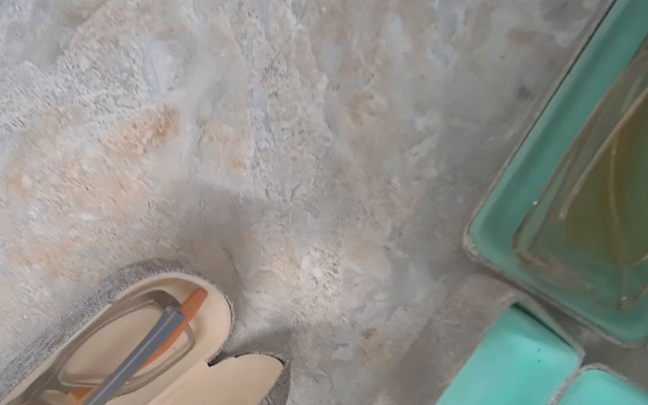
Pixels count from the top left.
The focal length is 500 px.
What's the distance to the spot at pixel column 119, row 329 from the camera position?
About 16.6 centimeters from the camera.
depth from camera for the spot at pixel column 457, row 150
It's 20.5 centimeters away.
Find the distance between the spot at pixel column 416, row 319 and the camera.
That's 20.0 centimeters.
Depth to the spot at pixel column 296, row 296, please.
Estimated at 20.5 centimeters.
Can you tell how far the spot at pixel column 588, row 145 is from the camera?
Somewhere near 18.5 centimeters.
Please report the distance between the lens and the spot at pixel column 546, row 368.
Estimated at 18.2 centimeters.
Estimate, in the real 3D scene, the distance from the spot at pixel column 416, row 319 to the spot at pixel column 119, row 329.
Estimated: 11.3 centimeters.
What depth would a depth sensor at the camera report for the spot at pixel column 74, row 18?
Estimated at 23.0 centimeters.
